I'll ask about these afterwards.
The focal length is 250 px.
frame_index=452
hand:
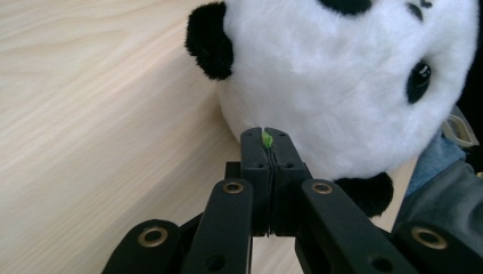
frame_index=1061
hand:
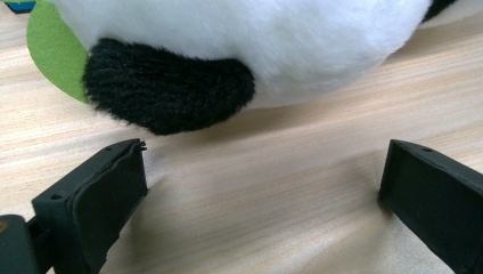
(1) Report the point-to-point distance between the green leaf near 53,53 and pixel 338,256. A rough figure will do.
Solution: Roughly 12 centimeters
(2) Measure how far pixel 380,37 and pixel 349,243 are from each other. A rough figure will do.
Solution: Roughly 7 centimeters
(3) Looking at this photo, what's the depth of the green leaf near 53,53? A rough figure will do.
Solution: Roughly 8 centimeters
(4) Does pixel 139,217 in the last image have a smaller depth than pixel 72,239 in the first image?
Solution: Yes
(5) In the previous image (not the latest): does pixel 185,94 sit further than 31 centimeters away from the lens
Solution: No
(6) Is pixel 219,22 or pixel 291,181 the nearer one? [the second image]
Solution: Pixel 219,22
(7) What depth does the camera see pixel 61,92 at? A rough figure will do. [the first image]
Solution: Roughly 14 centimeters
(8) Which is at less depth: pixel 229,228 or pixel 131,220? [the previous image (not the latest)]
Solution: Pixel 229,228
